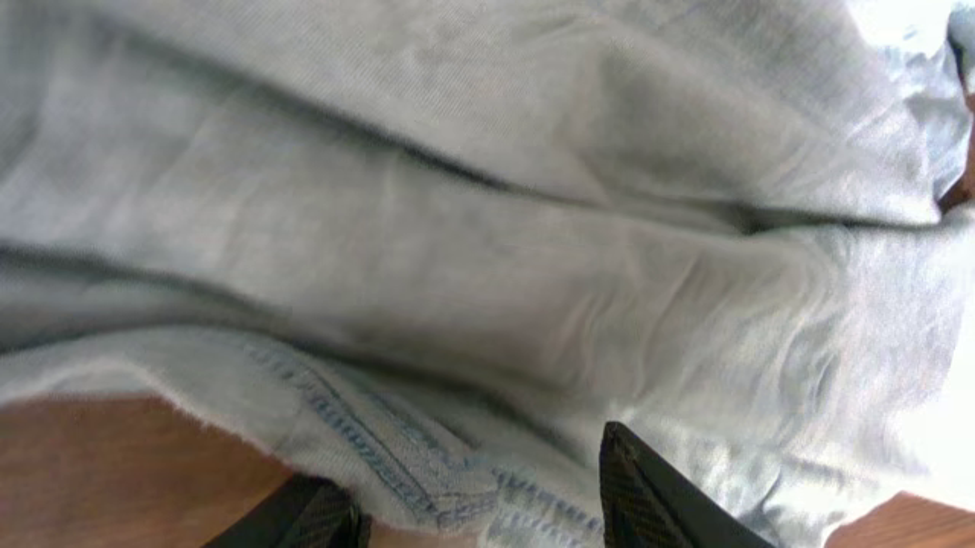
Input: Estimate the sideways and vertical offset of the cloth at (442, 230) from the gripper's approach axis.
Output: You'd move 0.8 cm left and 3.9 cm up.
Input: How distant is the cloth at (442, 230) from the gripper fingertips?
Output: About 4.3 cm from the cloth at (442, 230).
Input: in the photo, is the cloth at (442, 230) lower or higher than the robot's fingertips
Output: In the photo, the cloth at (442, 230) appears higher than the robot's fingertips.
